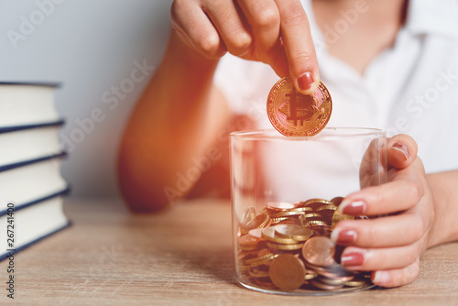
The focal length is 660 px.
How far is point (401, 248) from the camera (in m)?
0.400
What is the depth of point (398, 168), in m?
0.431
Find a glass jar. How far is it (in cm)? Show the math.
Location: (298, 206)
Endpoints: (268, 292), (327, 127)
Apparent span = √((327 - 268)² + (292 - 127)²) = 175 px
Real span ≈ 10.9 cm
Depth = focal length · real span / apparent span = 660 · 10.9 / 175 = 41.1 cm
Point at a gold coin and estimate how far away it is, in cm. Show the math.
Location: (299, 109)
Endpoints: (267, 103), (330, 115)
Apparent span = √((330 - 267)² + (115 - 103)²) = 64 px
Real span ≈ 4.1 cm
Depth = focal length · real span / apparent span = 660 · 4.1 / 64 = 42.3 cm
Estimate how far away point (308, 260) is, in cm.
37.6
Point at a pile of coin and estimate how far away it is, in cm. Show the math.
Location: (294, 248)
Endpoints: (237, 233), (369, 273)
Apparent span = √((369 - 237)² + (273 - 233)²) = 138 px
Real span ≈ 8.1 cm
Depth = focal length · real span / apparent span = 660 · 8.1 / 138 = 38.7 cm
